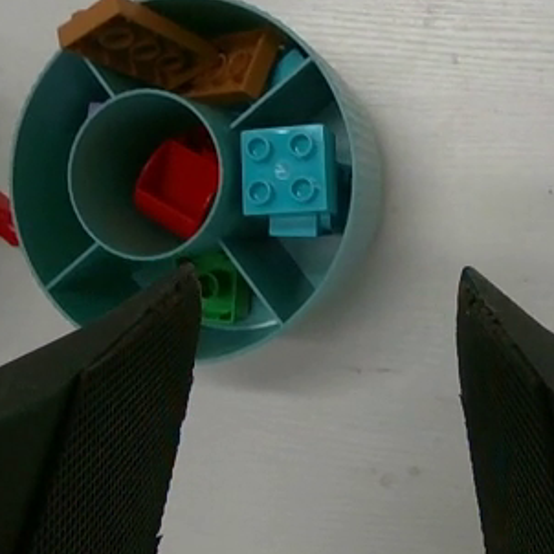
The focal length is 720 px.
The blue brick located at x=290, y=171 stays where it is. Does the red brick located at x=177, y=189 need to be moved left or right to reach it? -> right
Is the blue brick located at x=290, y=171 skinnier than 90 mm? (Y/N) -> Y
